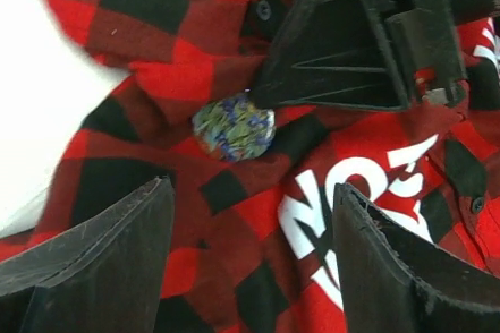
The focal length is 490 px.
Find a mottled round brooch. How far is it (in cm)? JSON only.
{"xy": [234, 128], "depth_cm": 25.3}
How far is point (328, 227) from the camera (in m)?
0.263
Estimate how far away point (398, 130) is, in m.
0.258
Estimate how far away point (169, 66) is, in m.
0.233
